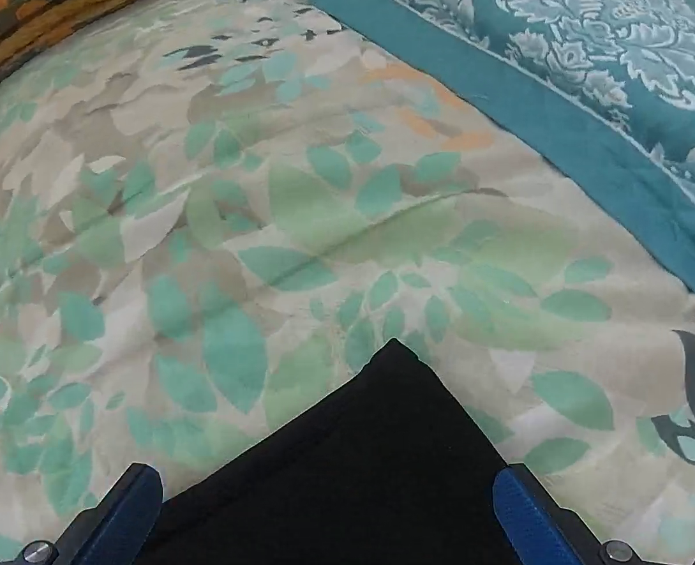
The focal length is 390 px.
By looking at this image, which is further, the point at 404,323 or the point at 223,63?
the point at 223,63

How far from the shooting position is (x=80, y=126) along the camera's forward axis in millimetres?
242

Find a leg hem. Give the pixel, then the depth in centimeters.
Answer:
(352,458), 11.9 centimeters

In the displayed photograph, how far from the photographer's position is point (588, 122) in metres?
0.201

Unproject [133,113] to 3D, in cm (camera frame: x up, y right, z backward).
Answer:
(13.1, -15.1, -23.8)

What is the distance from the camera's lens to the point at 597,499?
0.108 m

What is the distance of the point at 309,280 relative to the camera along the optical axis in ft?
0.530

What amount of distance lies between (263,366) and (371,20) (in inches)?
12.25

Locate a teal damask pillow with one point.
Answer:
(639, 74)

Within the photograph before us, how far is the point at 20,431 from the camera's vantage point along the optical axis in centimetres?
12.7

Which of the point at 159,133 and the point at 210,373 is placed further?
the point at 159,133

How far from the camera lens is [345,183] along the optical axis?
0.190 m

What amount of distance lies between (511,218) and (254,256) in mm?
123

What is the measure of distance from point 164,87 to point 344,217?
19.8 cm

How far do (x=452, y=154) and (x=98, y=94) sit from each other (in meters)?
0.291

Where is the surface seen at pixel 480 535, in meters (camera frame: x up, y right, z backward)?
(-0.080, 0.045, -0.103)

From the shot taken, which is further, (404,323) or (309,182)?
(309,182)

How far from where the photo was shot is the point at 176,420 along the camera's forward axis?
131mm

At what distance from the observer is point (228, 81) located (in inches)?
9.79
